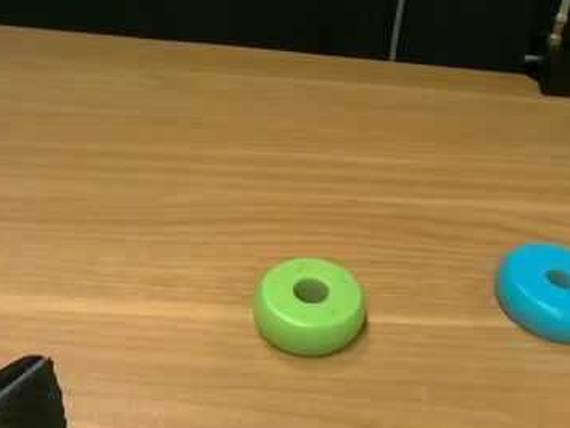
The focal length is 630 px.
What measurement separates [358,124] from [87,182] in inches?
8.05

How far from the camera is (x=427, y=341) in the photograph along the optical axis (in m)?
0.30

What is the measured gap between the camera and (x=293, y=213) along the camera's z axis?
0.38 meters

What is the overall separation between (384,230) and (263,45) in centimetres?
40.0

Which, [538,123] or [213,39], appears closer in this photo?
[538,123]

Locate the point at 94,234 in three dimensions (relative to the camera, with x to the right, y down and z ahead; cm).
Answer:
(-10.2, 1.0, 35.3)

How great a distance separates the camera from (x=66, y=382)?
0.27 m

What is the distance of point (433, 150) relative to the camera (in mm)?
461

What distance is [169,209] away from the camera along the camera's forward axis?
37.6cm

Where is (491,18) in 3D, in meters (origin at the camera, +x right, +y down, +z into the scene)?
(0.232, -0.220, 0.674)

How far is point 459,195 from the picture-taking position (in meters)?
0.41

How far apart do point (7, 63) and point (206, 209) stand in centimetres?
25.7

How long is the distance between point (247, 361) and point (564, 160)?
31.0 centimetres

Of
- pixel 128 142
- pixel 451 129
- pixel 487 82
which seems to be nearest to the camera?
pixel 128 142

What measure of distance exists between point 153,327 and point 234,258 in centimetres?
6.1

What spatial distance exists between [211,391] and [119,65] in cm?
34.8

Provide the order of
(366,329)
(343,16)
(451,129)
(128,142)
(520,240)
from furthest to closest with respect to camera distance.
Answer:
1. (343,16)
2. (451,129)
3. (128,142)
4. (520,240)
5. (366,329)

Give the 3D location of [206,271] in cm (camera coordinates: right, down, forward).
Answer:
(-4.0, 2.9, 33.5)

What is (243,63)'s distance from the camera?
56.1 centimetres

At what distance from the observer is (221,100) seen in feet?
1.63

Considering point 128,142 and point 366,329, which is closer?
point 366,329

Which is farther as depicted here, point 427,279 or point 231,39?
point 231,39

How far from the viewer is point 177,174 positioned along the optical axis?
407mm
